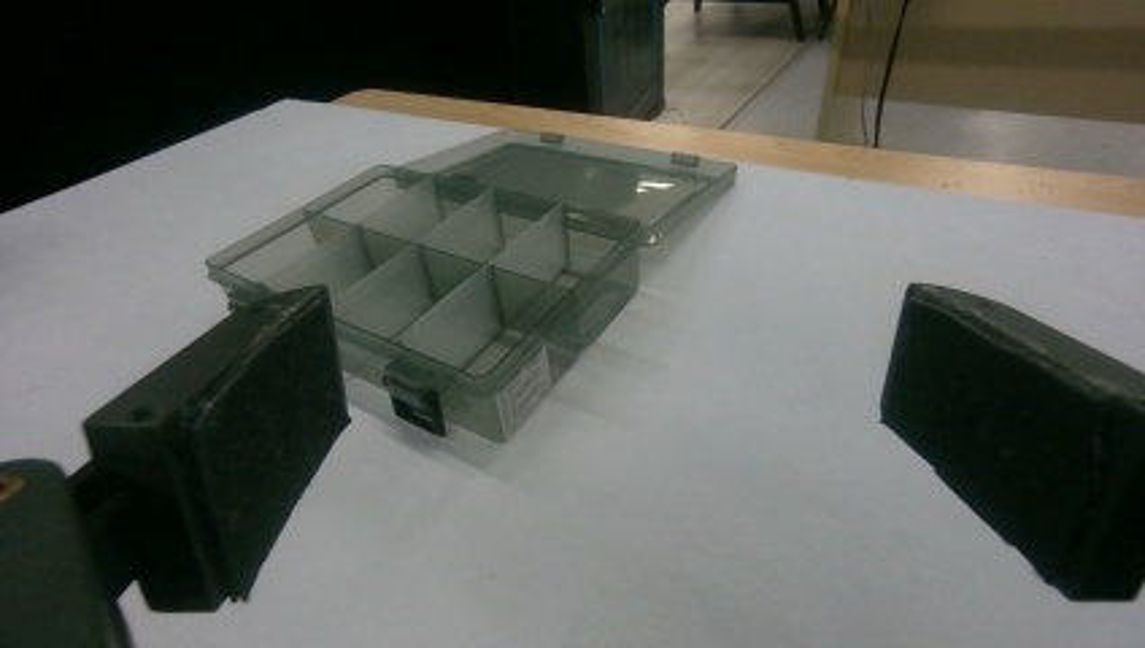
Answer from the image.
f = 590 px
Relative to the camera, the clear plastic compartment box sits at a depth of twenty-seven centimetres.
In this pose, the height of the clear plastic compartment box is four centimetres.
